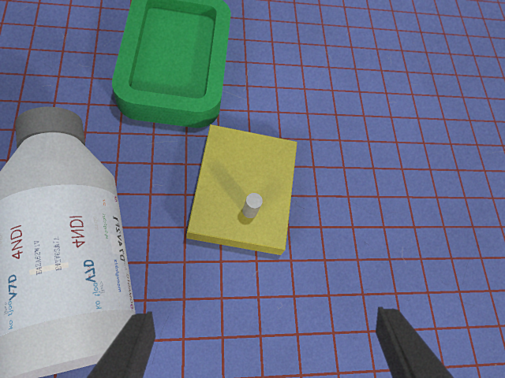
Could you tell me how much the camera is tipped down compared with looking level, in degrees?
65°
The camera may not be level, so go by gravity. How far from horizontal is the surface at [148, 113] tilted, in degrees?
90°
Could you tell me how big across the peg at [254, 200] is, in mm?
8 mm
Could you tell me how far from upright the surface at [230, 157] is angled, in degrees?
90°
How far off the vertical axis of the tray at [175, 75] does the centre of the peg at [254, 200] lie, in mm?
111 mm
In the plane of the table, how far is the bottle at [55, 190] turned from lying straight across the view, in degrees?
75°
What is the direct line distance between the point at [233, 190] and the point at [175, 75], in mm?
82 mm
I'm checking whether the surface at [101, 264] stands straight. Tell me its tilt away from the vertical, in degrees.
48°
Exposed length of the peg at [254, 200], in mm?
15 mm
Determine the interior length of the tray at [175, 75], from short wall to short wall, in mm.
72 mm
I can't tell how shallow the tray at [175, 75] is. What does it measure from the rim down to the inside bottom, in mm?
8 mm
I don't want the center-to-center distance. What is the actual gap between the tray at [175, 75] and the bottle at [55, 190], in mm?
27 mm
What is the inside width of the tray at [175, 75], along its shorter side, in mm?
44 mm
